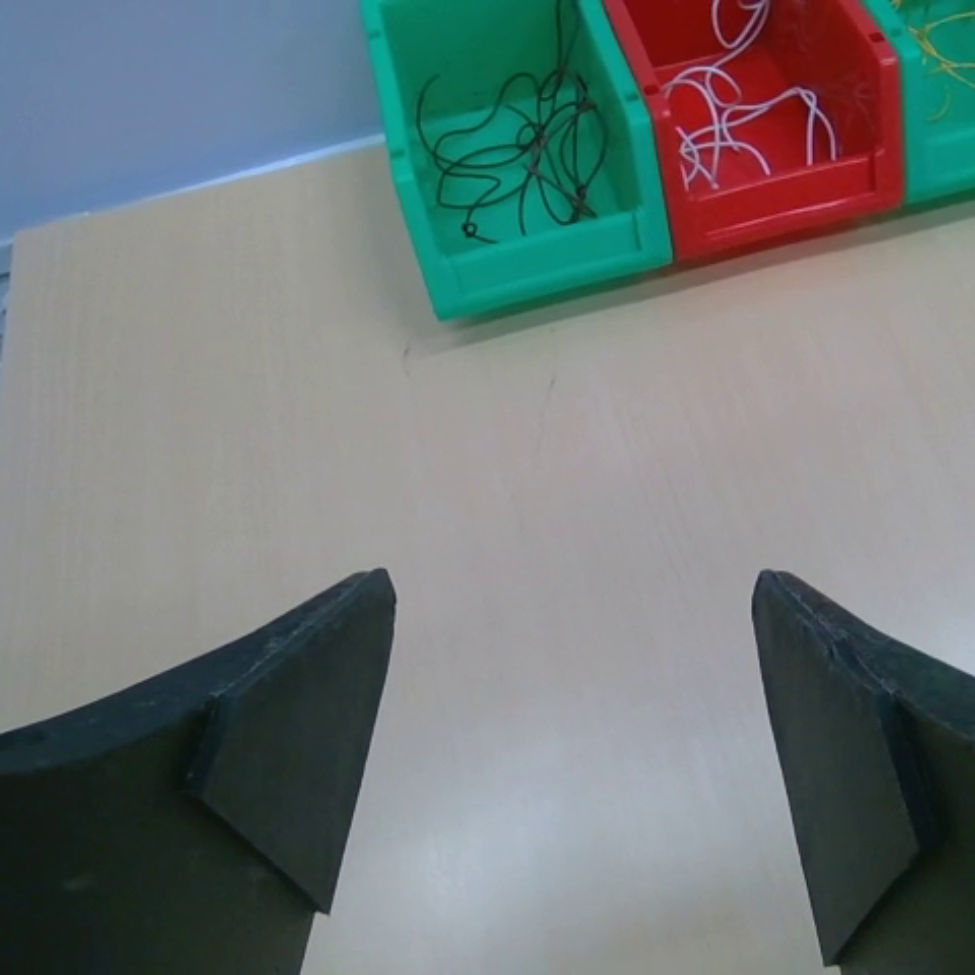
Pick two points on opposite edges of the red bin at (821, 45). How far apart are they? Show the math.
Actual size ≈ 11.9 cm
Edges: (654, 130), (897, 65)
Size in the image = √((897 - 654)² + (130 - 65)²) = 252 px
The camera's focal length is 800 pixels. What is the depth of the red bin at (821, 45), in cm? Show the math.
Distance = focal length · actual size / size in the image = 800 · 11.9 / 252 = 37.8 cm
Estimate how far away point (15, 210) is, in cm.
46.8
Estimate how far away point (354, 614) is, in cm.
12.9
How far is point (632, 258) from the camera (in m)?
0.39
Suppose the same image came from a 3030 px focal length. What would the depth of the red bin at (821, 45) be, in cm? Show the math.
Distance = focal length · actual size / size in the image = 3030 · 11.9 / 252 = 143.1 cm
